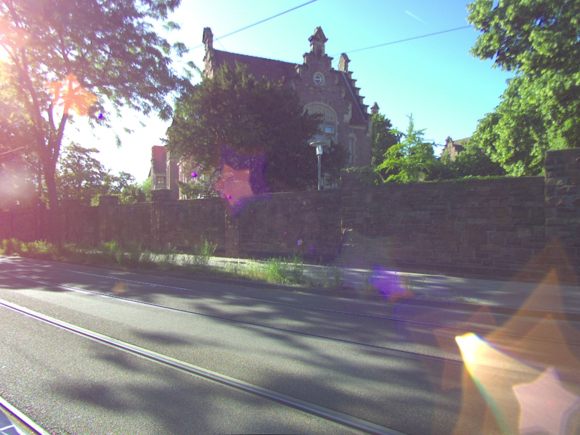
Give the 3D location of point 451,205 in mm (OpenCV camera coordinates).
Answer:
(3976, -281, 9248)

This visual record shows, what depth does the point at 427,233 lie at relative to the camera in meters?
9.53

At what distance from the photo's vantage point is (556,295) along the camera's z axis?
272 inches

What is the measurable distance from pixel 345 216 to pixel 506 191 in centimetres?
395

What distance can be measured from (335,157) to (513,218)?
11.9 m

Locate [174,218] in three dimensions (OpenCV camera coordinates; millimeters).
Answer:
(-5029, 39, 15343)

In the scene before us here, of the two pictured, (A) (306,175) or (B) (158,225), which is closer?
(B) (158,225)

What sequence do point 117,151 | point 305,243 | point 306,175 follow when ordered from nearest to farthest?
point 305,243 < point 117,151 < point 306,175

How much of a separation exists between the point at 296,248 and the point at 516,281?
232 inches

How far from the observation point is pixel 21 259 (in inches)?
621

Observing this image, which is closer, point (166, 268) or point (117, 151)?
point (166, 268)

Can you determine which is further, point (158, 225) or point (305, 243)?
point (158, 225)

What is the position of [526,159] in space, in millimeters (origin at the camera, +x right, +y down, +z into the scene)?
(9337, -2240, 15067)

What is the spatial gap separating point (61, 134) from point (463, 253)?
14.9 metres

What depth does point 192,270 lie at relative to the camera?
9.69 m

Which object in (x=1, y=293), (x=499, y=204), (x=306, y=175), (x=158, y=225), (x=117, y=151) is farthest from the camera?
(x=306, y=175)

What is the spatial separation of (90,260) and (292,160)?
40.8 ft

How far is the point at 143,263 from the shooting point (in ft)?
35.3

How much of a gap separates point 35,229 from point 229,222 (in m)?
18.7

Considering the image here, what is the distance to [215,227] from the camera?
14.0 m

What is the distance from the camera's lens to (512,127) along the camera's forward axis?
15.2m

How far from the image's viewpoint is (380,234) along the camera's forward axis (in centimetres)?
1023

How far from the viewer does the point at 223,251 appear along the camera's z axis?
44.6ft
